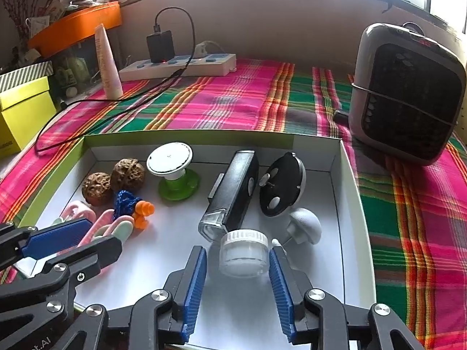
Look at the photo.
Compare the depth of the green-based white stand and the white mushroom-shaped knob; which is closer to the camera?
Answer:
The white mushroom-shaped knob
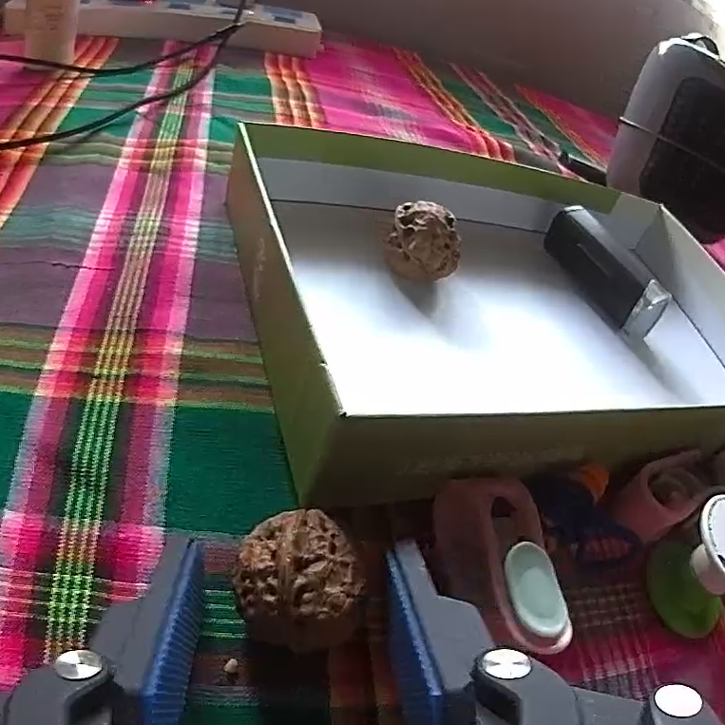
Compare the depth of the power strip and the walnut; which is closer to the camera?
Answer:
The walnut
